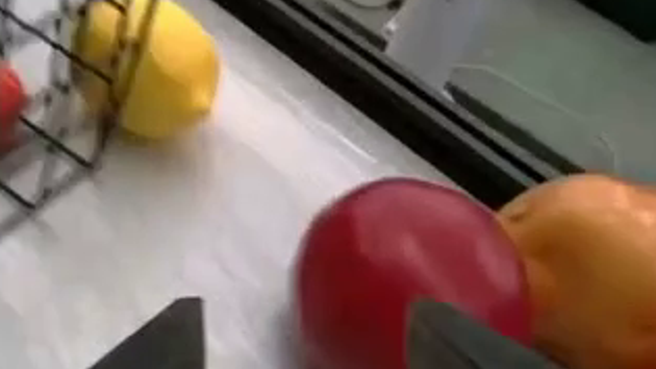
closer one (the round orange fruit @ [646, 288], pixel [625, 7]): the round orange fruit @ [646, 288]
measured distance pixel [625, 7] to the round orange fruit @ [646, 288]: 2.622 metres
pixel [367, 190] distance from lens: 0.221 metres
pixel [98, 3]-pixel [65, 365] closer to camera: pixel [65, 365]
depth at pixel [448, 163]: 0.309 metres
